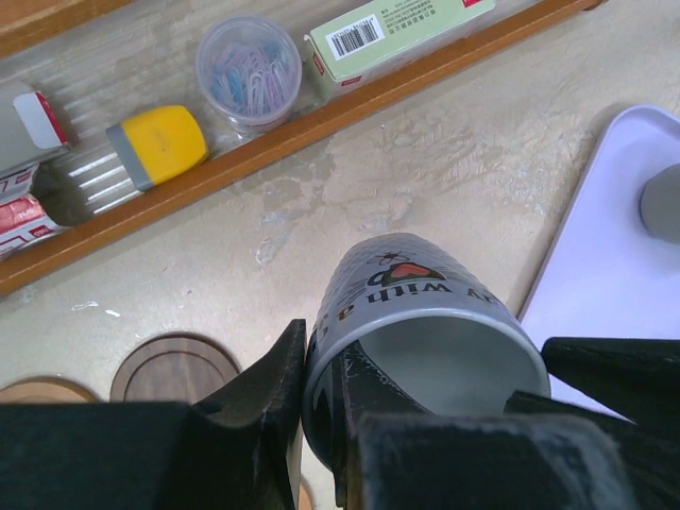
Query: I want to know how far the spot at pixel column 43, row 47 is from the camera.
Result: 271 millimeters
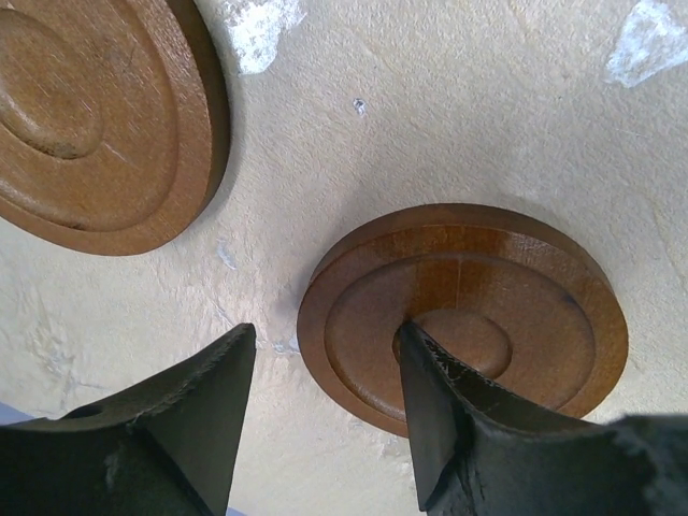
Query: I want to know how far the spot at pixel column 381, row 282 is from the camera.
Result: 132 millimeters
